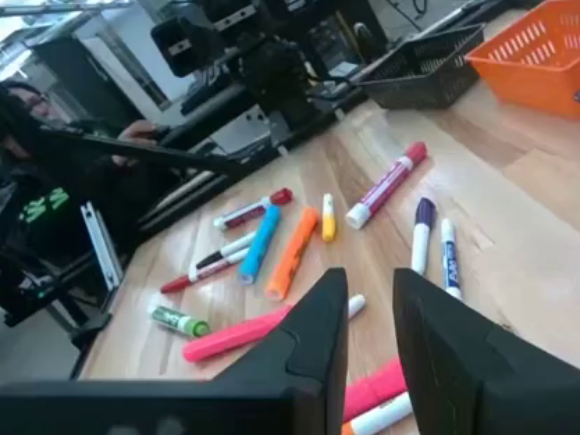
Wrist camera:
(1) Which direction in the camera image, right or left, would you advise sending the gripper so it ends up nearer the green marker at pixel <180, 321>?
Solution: left
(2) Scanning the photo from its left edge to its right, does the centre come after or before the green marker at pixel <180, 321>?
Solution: after
